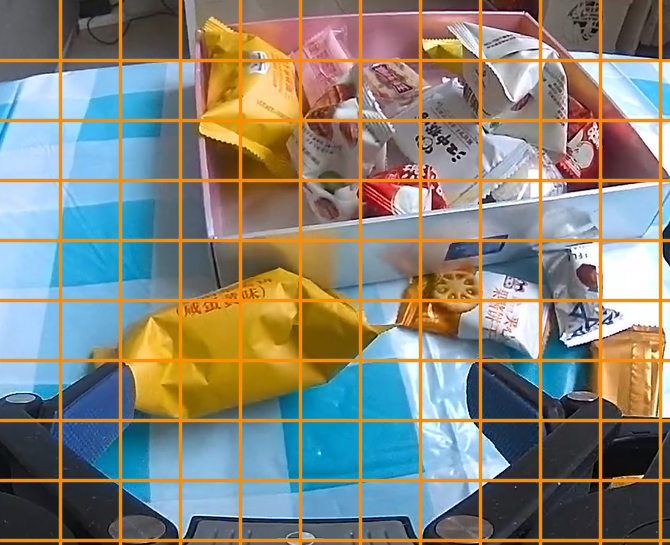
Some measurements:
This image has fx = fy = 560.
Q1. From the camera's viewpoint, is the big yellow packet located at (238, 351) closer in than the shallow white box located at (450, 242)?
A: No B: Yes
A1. B

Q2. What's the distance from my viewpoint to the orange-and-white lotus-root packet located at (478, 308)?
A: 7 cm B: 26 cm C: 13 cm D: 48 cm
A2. B

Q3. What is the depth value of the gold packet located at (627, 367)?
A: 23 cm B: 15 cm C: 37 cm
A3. A

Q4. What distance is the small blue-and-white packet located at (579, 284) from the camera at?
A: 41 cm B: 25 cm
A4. B

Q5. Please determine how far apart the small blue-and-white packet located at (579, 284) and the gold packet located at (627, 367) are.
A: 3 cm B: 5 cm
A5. B

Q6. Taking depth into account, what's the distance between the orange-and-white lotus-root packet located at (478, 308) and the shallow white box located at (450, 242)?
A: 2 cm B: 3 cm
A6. B

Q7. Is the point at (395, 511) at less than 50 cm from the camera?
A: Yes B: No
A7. A

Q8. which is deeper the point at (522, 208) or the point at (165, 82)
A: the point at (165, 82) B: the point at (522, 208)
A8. A

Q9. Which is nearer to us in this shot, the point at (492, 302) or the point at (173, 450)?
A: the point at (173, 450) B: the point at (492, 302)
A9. A

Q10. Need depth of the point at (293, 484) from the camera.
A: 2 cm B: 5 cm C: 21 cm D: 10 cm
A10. C

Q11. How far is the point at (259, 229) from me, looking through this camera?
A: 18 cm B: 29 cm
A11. B

